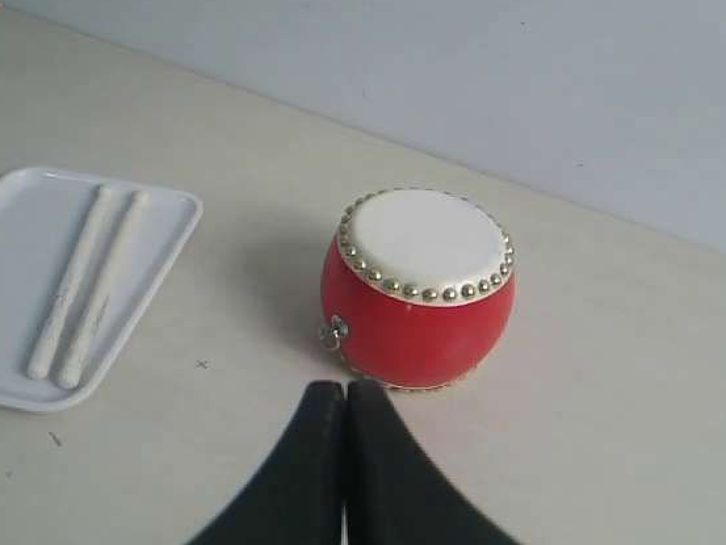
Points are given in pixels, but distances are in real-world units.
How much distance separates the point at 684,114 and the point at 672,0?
97 millimetres

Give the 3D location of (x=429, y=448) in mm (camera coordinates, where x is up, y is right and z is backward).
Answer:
(-116, 44, -436)

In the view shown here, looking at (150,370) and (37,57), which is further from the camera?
(37,57)

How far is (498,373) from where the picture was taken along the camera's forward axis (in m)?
0.490

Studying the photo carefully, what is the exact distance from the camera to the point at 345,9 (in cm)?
64.2

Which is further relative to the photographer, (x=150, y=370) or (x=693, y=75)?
(x=693, y=75)

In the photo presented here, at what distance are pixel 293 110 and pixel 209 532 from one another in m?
0.719

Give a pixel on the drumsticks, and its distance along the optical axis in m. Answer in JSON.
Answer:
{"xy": [100, 288], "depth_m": 0.505}

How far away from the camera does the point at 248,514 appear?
0.247 feet

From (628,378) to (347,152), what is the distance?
0.360 meters

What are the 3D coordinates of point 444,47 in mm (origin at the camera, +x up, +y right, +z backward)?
(215, 78, -619)

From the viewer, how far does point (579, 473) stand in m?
0.434

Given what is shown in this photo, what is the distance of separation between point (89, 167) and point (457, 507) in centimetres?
63.2

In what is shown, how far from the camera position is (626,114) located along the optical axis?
579mm

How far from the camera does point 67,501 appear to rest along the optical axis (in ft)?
1.262

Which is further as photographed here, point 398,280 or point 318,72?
point 318,72

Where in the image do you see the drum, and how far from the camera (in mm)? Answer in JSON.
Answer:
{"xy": [416, 313], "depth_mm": 407}

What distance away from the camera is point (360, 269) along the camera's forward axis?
415 mm

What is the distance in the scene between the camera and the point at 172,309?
504 millimetres
